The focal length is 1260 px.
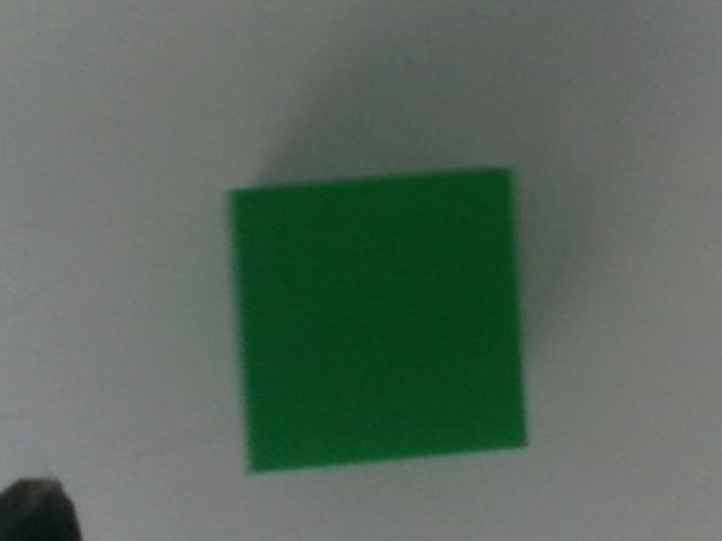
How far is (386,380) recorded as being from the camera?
0.22 metres

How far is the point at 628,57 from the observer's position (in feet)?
0.86

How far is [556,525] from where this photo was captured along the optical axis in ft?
0.89

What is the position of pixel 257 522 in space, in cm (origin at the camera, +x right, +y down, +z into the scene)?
(-2.2, 5.4, 27.0)

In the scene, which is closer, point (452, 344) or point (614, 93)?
point (452, 344)

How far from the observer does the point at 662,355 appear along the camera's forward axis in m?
0.27

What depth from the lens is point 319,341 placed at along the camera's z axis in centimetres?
21.8

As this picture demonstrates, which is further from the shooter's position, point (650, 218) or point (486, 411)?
point (650, 218)

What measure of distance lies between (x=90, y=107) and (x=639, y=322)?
124mm

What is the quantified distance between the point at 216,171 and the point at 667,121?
96 mm

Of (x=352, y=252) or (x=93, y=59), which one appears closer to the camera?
(x=352, y=252)

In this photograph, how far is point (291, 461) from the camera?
0.721ft

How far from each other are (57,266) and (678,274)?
0.430 ft

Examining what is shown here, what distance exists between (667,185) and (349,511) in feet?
0.32

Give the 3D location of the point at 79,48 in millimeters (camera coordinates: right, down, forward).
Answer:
(-58, -46, 262)

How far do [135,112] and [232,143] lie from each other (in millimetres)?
21

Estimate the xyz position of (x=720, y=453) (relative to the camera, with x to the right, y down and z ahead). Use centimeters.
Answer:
(7.7, 3.9, 26.9)

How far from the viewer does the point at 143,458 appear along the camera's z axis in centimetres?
26.9

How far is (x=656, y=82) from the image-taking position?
0.26 m

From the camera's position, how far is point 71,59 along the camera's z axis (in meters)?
0.26

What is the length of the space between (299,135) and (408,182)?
53 mm
